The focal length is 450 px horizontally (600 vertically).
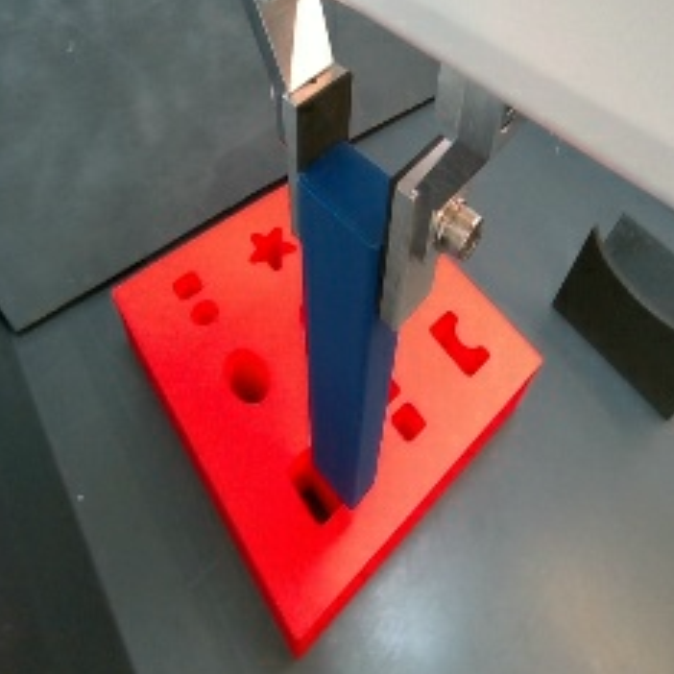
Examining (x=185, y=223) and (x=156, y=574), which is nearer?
(x=156, y=574)

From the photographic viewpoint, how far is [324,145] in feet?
0.462

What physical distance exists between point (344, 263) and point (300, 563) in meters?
0.161

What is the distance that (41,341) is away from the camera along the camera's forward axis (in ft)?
1.179

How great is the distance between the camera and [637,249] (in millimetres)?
440

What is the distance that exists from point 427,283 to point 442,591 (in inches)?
8.63

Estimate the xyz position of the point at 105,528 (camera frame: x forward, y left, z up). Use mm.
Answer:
(297, 156, -97)

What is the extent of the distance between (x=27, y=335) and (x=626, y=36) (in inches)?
16.54

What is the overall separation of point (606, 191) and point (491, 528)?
1.187ft

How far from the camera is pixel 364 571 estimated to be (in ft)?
0.877

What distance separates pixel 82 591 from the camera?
0.259 meters

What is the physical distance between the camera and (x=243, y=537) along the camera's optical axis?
0.255 meters

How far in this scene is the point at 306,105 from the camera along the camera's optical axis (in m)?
0.130

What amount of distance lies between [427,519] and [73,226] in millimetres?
333

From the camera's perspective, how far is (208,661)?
0.876 ft

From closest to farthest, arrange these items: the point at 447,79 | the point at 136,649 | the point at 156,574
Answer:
the point at 447,79 → the point at 136,649 → the point at 156,574

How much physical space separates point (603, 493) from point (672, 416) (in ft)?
0.321

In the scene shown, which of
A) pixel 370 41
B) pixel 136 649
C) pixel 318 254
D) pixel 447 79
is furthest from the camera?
pixel 370 41

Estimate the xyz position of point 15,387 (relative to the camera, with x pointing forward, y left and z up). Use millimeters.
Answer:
(321, 234, -28)

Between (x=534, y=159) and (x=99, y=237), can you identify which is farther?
(x=534, y=159)

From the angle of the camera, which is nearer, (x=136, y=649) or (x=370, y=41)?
(x=136, y=649)

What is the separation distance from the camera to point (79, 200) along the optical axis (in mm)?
370

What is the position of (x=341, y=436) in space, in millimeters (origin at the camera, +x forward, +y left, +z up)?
(201, -2, -33)
